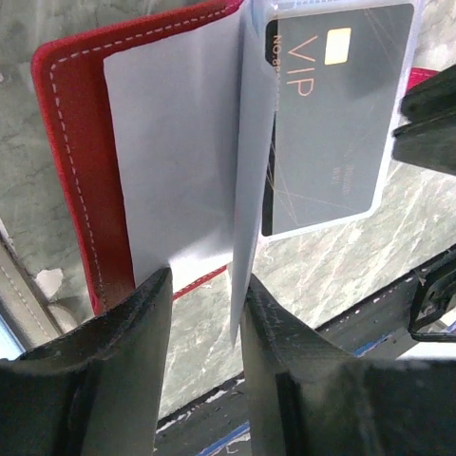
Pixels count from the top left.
<question>How far is the dark grey plastic card in front of your fingers, counting only the direction they point? Give it in inches.</question>
<answer>2.0 inches in the pointing direction.</answer>
<question>Compute the lateral displacement of the dark grey plastic card from the center of the fingertips. Give it in inches.</question>
<answer>Roughly 1.7 inches to the right for the dark grey plastic card.</answer>
